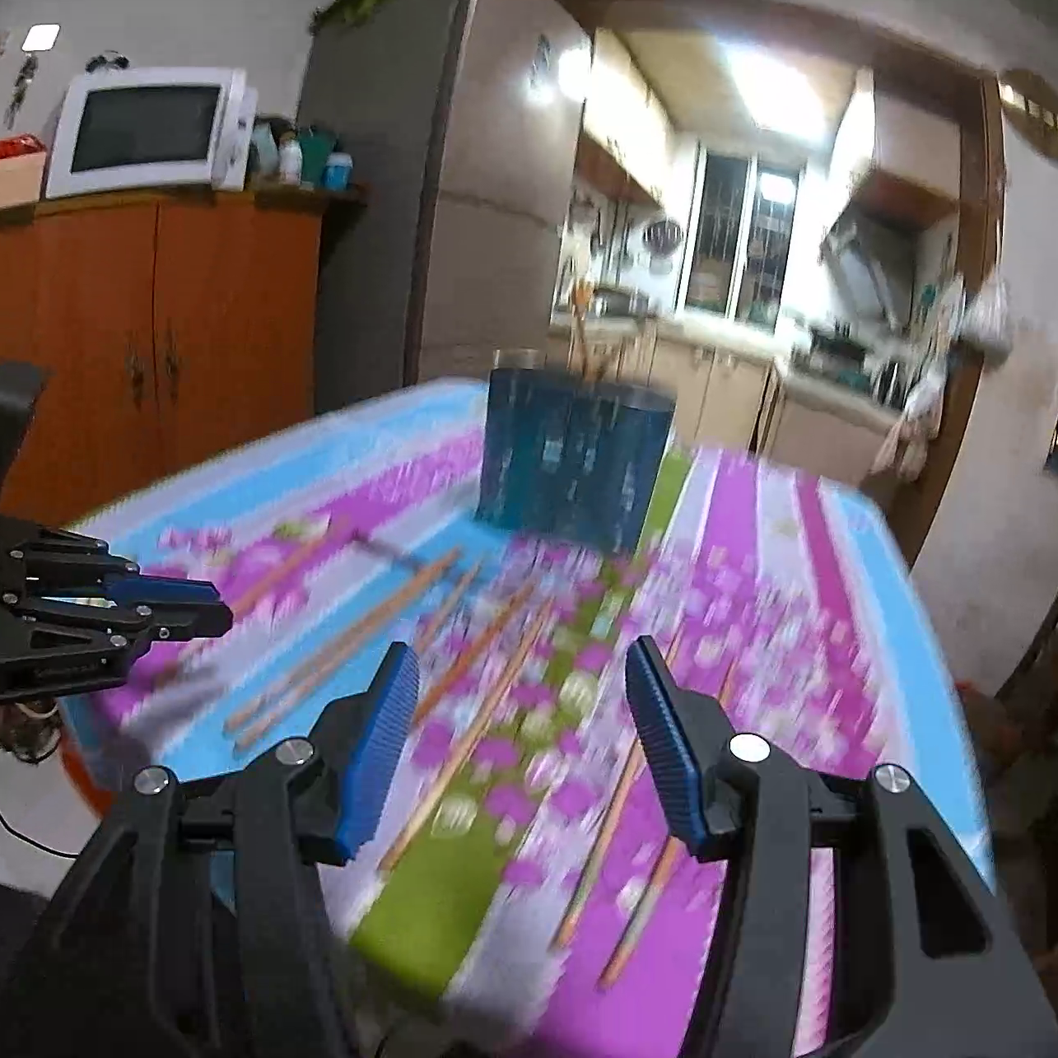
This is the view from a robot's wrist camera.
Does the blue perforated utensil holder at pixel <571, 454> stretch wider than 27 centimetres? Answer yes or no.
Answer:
no
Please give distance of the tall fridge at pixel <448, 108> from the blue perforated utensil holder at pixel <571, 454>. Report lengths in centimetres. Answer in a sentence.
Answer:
The segment joining the tall fridge at pixel <448, 108> and the blue perforated utensil holder at pixel <571, 454> has a length of 91.5 centimetres.
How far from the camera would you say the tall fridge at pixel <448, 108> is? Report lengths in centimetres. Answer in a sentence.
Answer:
The camera is separated from the tall fridge at pixel <448, 108> by 76.2 centimetres.
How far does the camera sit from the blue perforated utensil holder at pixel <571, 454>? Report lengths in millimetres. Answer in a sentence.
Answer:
The depth of the blue perforated utensil holder at pixel <571, 454> is 391 millimetres.
